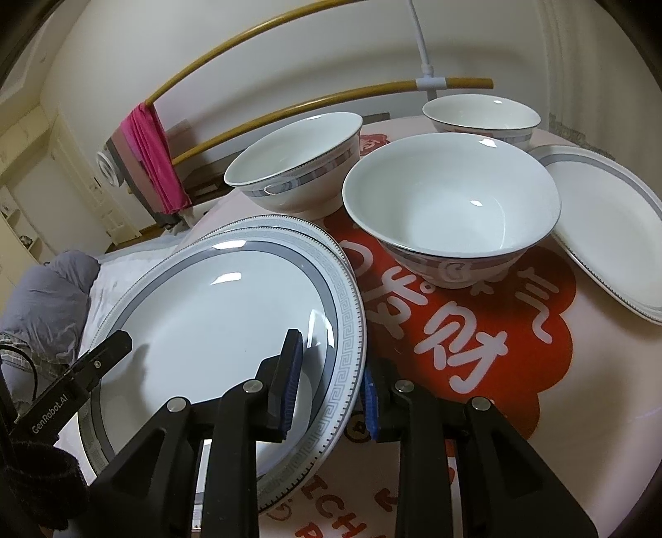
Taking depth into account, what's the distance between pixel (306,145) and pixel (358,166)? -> Around 4.4 inches.
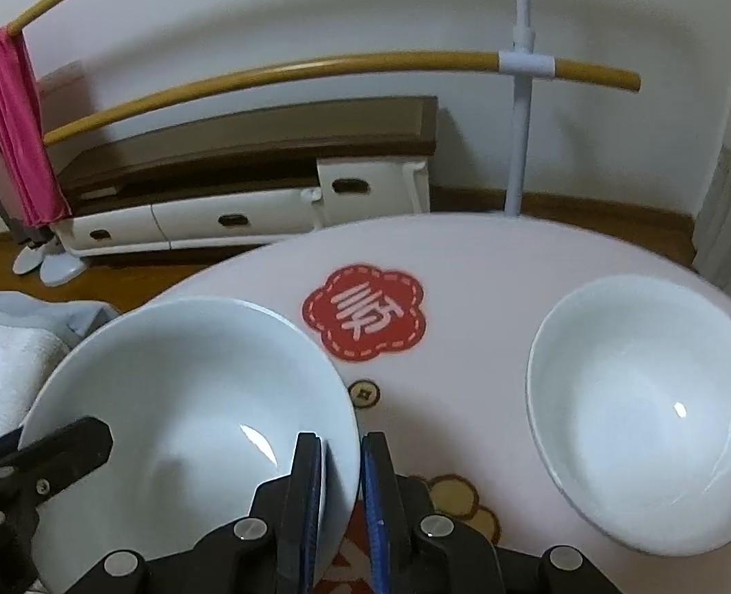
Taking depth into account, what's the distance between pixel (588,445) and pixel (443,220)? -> Around 7.2 inches.
